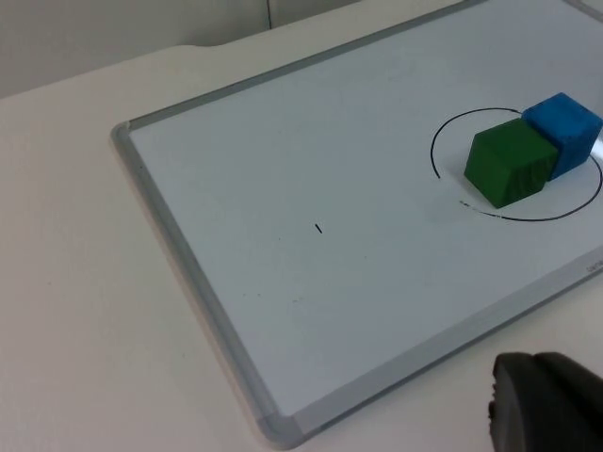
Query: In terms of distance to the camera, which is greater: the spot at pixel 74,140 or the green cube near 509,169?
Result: the spot at pixel 74,140
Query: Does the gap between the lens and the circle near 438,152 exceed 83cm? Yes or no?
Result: no
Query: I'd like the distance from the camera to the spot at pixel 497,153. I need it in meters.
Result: 0.484m
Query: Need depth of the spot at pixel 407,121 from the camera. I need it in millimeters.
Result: 596mm
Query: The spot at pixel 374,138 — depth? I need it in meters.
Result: 0.581m
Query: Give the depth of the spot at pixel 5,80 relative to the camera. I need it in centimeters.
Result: 65.6cm
